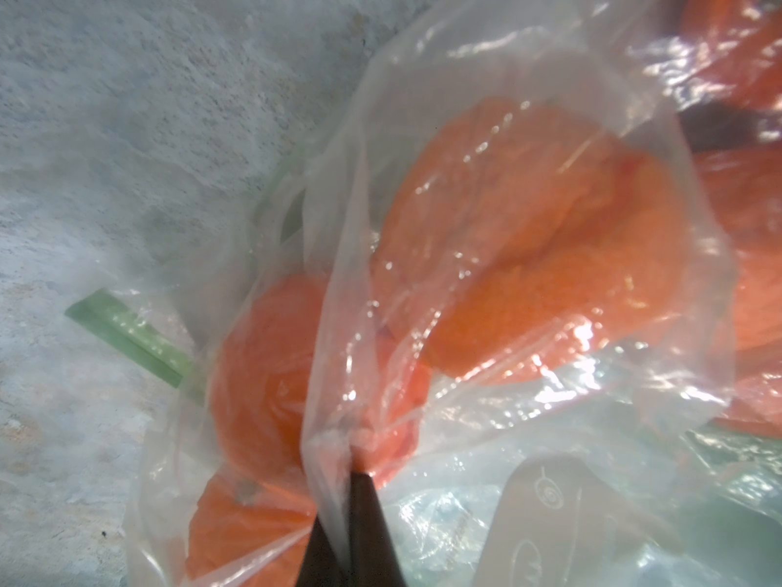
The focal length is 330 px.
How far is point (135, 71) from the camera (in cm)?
10.7
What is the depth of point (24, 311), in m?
0.13
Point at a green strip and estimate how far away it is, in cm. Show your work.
Location: (105, 316)
Endpoints: (120, 352), (143, 319)
Apparent size = sqrt((143 - 120)^2 + (352 - 319)^2) = 40 px
Actual size ≈ 1.7 cm
Distance from the camera = focal length * actual size / apparent size = 330 * 1.7 / 40 = 14.0 cm
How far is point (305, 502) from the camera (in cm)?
9.2
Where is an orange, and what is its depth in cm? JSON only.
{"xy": [591, 243], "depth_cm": 6.3}
